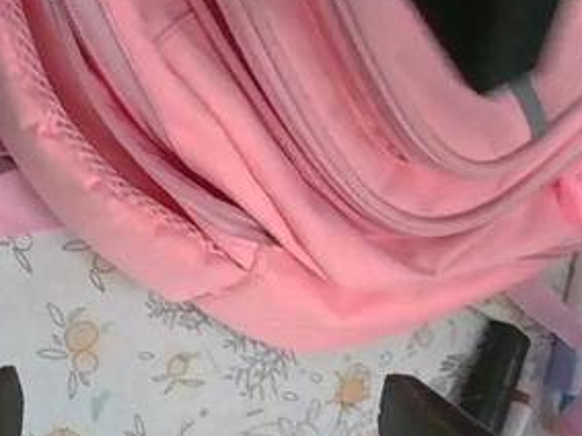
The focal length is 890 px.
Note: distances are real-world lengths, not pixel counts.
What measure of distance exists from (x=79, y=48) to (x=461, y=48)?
0.376ft

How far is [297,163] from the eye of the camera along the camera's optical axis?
299 mm

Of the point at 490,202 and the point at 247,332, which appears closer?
the point at 247,332

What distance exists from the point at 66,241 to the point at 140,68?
0.284 ft

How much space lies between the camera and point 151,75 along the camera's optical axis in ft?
0.87

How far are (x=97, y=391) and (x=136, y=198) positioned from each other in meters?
0.09

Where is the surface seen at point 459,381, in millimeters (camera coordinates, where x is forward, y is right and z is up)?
(436, 81, -81)

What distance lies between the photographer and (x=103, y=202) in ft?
0.89

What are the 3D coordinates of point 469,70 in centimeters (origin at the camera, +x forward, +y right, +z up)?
(21.0, 4.0, 3.3)

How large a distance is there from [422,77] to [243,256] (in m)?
0.08

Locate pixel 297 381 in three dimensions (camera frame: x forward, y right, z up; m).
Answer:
(0.380, 0.002, -0.071)

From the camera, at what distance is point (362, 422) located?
1.314 feet

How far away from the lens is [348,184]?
30.8cm

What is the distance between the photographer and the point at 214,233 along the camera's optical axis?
0.29 m

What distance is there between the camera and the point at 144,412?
337mm

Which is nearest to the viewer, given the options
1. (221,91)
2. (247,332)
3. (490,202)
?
(221,91)

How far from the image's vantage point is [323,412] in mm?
388

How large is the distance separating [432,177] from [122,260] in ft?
0.39

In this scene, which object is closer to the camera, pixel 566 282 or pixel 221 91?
pixel 221 91

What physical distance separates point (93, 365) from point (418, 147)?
14.2 cm

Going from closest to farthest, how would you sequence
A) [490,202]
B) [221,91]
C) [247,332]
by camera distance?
[221,91]
[247,332]
[490,202]

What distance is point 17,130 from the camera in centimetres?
26.5

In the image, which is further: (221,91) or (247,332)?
(247,332)
